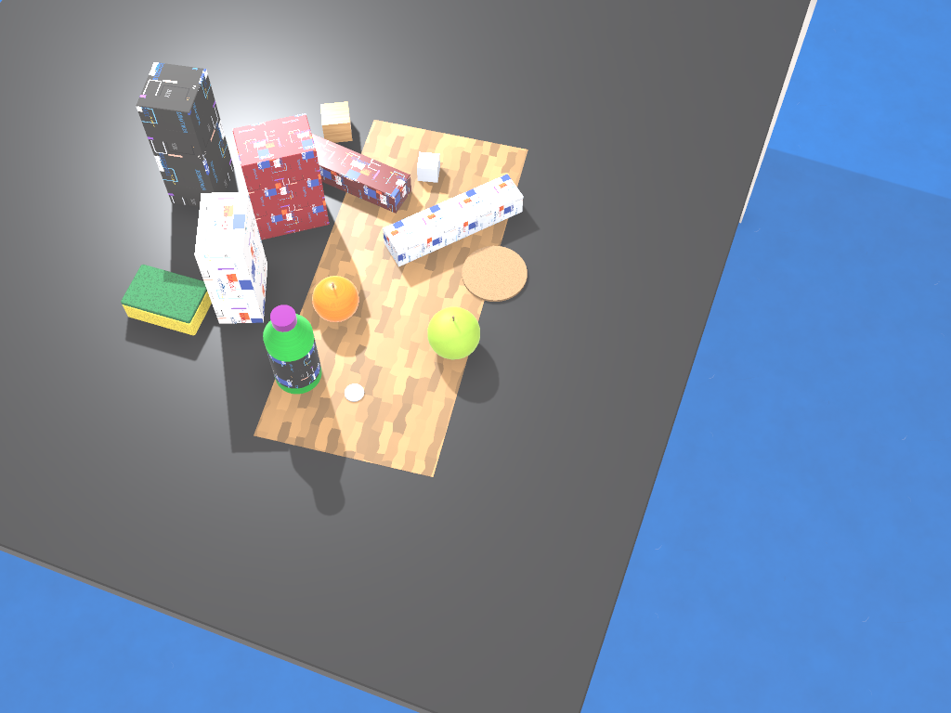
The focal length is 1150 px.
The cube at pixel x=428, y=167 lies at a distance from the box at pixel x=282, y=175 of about 0.22 meters.
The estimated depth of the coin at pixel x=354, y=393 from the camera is 1.46 meters.
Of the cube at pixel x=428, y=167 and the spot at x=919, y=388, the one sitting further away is the spot at x=919, y=388.
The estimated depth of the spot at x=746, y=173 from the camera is 1.64 meters.
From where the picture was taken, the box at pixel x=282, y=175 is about 1.48 meters away.
